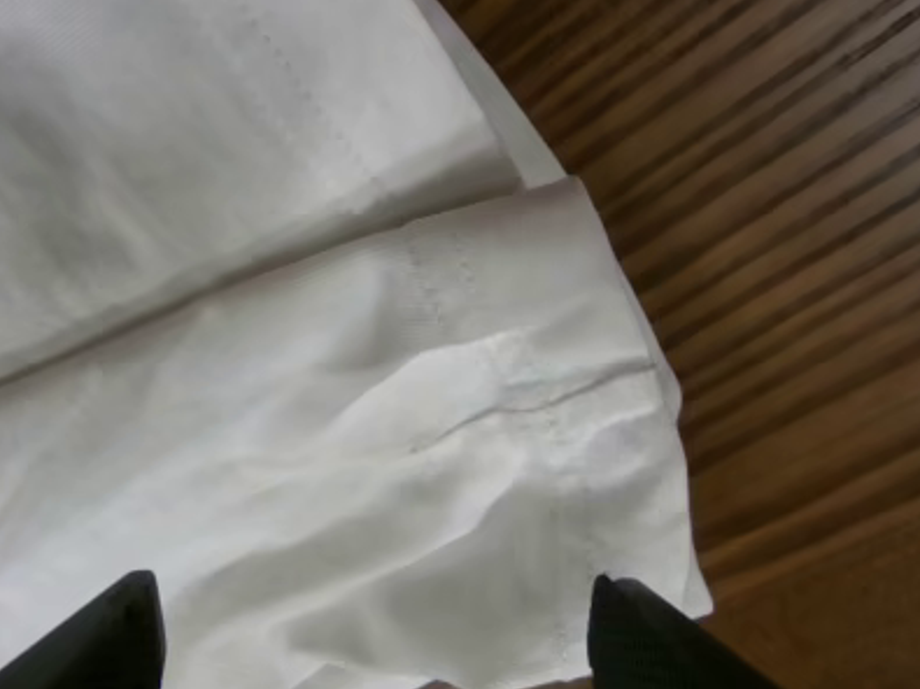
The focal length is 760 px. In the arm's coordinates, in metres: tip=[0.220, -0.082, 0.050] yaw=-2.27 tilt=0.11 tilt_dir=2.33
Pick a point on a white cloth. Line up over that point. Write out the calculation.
White cloth: pixel (350, 429)
Where the gripper would land: (399, 367)
Error right in the picture ~ -0.010 m
Error up in the picture ~ -0.015 m
Picture right, in the arm's axes = (cos(yaw), sin(yaw)) = (cos(-2.27), sin(-2.27)) = (-0.644, -0.765)
Picture up, in the arm's axes = (-sin(yaw), cos(yaw)) = (0.765, -0.644)
Move = error right * picture right + error up * picture up = -0.010 * (-0.644, -0.765) + (-0.015) * (0.765, -0.644) = (-0.005, 0.017) m
Target = tip + move = (0.220, -0.082) + (-0.005, 0.017) = (0.215, -0.065) m
Distance to move = sqrt((-0.005)**2 + 0.017**2) = 0.018 m
Lined up before moving (within 0.02 m)? 0.018 < 0.02, so yes
